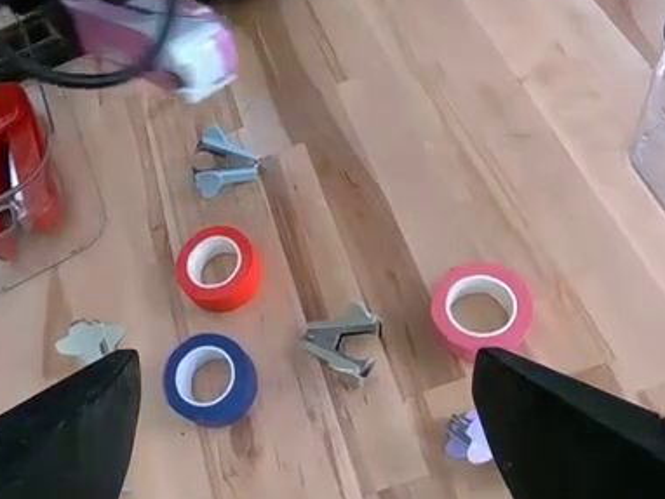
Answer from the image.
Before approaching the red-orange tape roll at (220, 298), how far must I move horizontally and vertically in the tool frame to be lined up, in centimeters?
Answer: left by 4.2, down by 10.6
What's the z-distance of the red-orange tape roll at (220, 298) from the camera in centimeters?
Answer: 41.4
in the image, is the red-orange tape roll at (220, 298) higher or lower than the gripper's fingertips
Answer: higher
